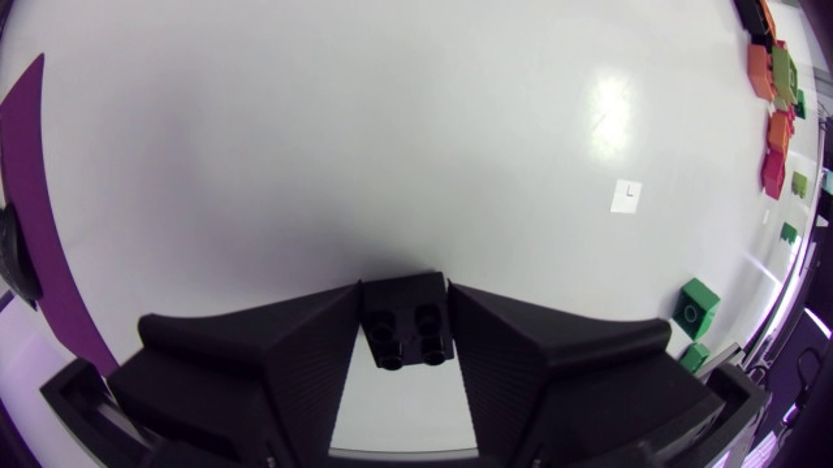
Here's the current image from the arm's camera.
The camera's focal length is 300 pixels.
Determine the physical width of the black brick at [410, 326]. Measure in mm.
My estimate is 31 mm.
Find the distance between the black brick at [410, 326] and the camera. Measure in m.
Looks like 0.100 m.
